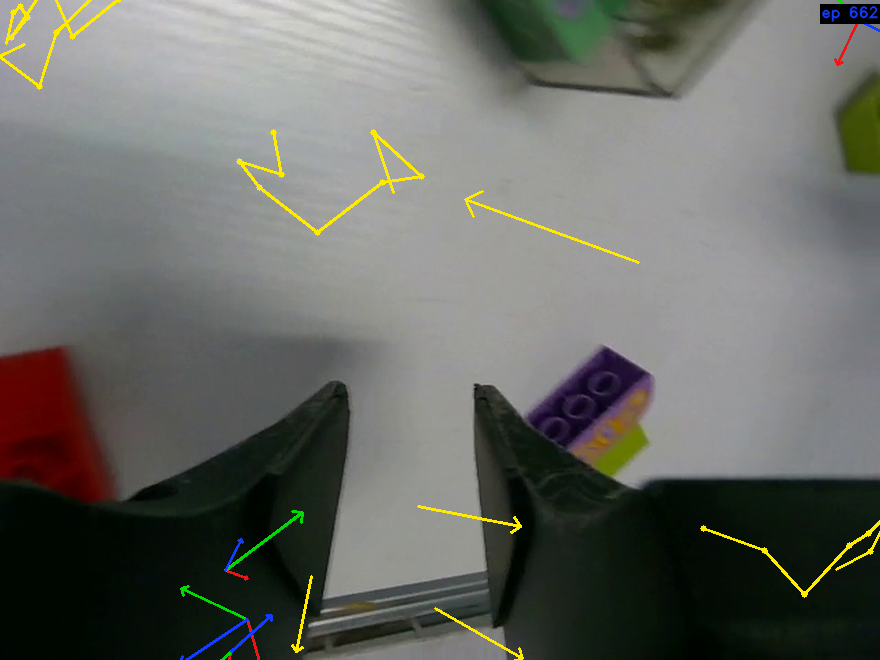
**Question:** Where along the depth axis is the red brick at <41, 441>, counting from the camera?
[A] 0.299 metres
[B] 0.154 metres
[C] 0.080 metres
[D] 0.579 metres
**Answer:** B

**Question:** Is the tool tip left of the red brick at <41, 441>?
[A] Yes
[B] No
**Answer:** B

